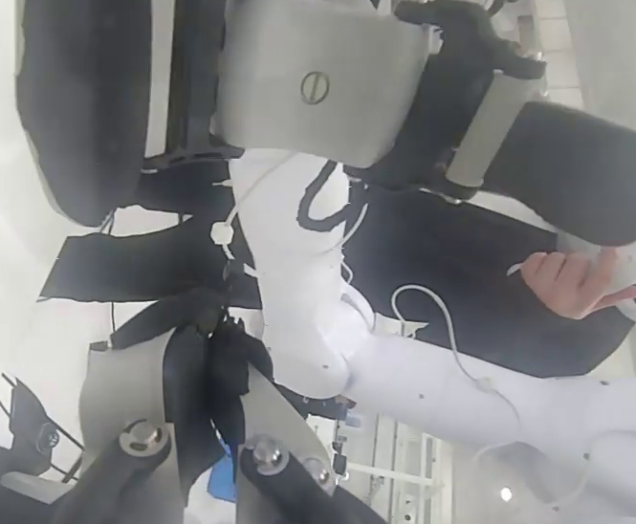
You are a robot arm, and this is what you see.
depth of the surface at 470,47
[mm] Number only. 134
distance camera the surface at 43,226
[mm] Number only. 391
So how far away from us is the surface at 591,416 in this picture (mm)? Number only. 423
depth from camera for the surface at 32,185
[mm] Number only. 377
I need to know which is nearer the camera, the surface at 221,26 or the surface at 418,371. surface at 221,26
